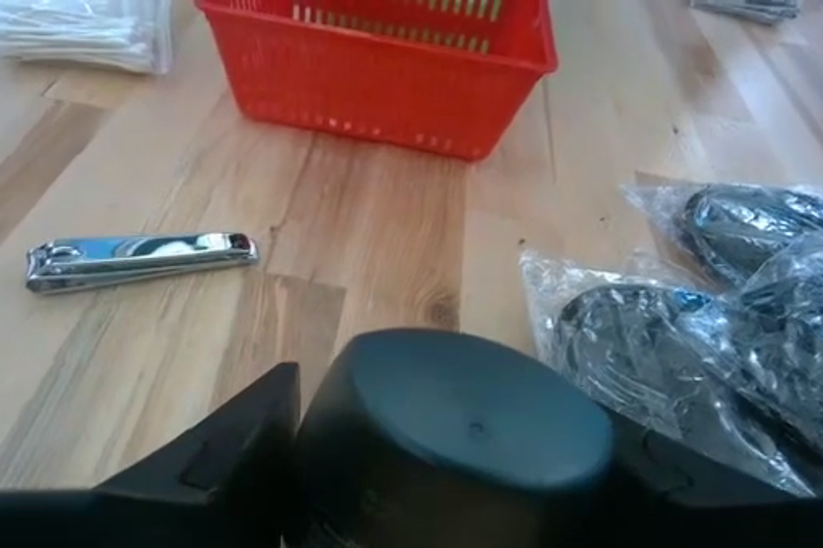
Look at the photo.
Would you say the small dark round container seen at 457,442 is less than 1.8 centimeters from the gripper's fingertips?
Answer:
no
